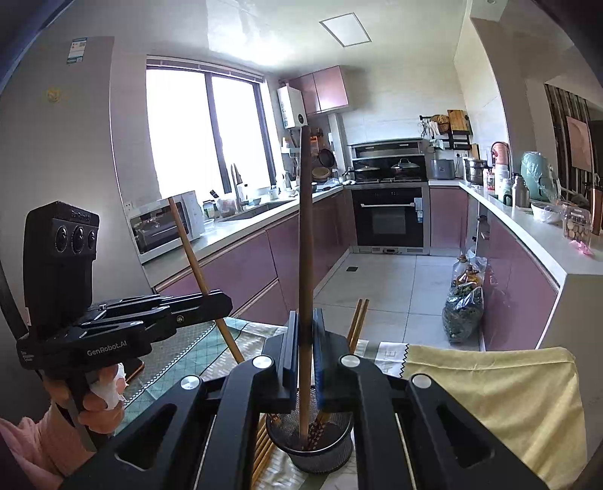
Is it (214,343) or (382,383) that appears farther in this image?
(214,343)

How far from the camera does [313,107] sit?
235.7 centimetres

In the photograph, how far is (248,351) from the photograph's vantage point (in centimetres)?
43.3

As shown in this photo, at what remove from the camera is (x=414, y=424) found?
0.05 meters

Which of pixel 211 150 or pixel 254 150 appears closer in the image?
pixel 211 150

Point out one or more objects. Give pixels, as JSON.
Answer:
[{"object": "yellow cloth", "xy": [489, 388]}, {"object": "darker brown chopstick", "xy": [305, 240]}]

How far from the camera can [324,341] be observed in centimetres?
9.4

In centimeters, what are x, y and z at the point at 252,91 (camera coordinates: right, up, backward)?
(-56.3, 190.8, -204.4)

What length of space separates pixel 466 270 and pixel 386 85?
2.29m

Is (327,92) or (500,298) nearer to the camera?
(500,298)

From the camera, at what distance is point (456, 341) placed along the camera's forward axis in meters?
1.10

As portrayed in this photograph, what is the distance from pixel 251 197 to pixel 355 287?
1.19 m

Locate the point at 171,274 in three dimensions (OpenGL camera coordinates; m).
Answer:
(-0.513, -0.053, -0.802)

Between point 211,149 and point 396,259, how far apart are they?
6.812 feet

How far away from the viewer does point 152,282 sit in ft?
2.36

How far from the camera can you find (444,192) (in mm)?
1866

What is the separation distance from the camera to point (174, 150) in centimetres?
138.2

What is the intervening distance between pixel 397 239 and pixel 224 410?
98.91 inches
